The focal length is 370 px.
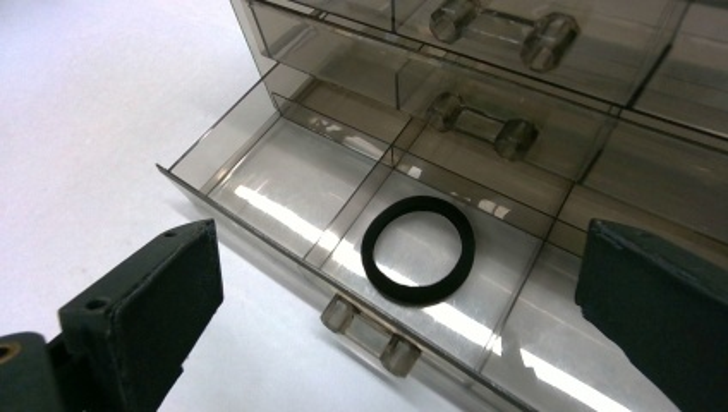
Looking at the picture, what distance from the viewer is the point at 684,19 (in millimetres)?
74

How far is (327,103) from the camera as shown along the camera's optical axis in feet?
0.592

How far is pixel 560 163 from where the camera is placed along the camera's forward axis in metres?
0.120

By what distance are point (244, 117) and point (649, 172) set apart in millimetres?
165

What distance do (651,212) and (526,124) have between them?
0.047 meters

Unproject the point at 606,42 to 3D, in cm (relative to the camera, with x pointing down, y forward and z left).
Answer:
(-3.8, 8.5, -5.6)

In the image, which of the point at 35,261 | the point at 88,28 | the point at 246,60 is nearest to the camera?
the point at 35,261

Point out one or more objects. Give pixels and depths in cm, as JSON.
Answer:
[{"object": "smoky plastic drawer box", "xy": [481, 112], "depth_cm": 12.2}]

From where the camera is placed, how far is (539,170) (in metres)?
0.128

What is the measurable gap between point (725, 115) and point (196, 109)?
0.230m

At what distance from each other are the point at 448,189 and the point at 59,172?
0.698ft

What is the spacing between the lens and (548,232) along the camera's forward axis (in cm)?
14.8

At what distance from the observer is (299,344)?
14.3cm

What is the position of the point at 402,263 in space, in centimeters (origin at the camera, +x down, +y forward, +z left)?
(2.3, 15.5, -1.7)

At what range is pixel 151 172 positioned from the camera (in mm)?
199

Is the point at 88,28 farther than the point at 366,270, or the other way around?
the point at 88,28

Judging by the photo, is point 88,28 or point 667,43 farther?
point 88,28

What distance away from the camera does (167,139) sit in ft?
0.691
